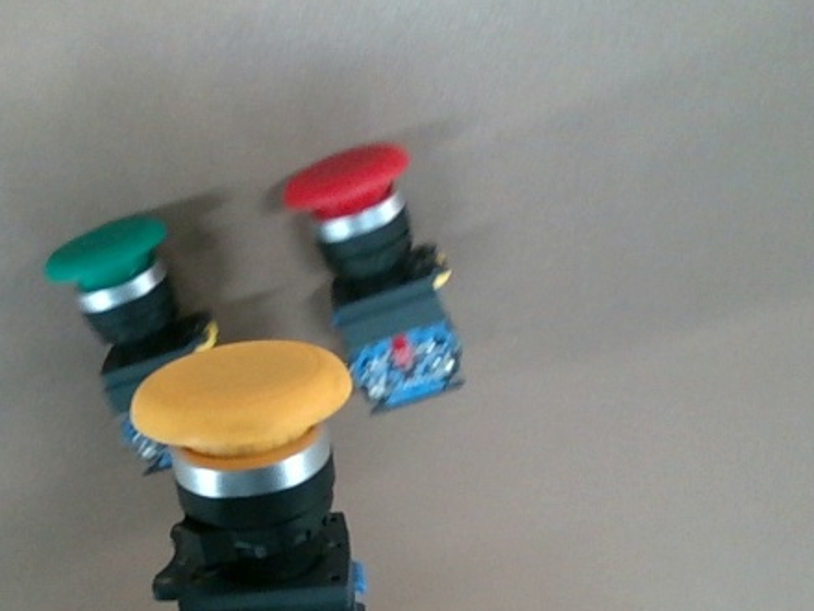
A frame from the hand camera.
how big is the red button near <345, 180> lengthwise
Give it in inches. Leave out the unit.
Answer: 1.5
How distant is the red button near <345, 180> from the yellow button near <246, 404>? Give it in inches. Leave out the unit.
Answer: 4.1
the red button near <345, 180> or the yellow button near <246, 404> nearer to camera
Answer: yellow button
